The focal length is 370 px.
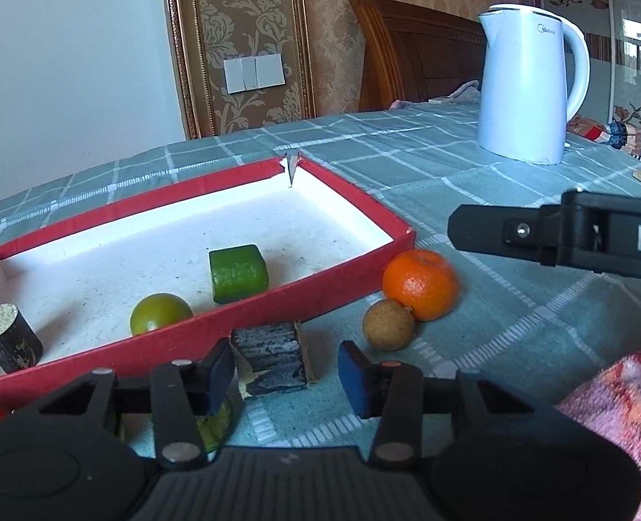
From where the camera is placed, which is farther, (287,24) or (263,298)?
(287,24)

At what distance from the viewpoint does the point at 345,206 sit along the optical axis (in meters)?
0.287

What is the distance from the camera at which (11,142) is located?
1.782 ft

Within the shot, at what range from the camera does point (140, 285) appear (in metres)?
0.232

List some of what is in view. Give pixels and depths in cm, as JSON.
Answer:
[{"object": "dark block", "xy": [270, 357], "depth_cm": 14.0}, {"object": "green fruit", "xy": [160, 312], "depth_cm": 16.5}, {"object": "white kettle", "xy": [529, 83], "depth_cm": 39.3}, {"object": "red tray", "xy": [180, 340], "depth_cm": 16.0}]

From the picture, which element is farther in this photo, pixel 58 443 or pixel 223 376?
pixel 223 376

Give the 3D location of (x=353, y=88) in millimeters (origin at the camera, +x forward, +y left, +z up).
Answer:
(1117, -119, 570)

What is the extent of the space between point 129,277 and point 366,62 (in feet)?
3.500

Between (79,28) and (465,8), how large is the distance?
1714mm

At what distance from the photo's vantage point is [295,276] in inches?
9.37

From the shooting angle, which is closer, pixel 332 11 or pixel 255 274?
pixel 255 274

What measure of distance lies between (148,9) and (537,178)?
842mm

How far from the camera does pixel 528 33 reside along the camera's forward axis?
361 mm

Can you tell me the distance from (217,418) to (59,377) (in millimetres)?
81

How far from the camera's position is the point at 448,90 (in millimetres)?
1283

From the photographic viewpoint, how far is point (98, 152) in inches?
27.28

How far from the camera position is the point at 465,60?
1.348m

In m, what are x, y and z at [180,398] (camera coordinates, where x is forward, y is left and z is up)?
(0.076, 0.032, -0.032)
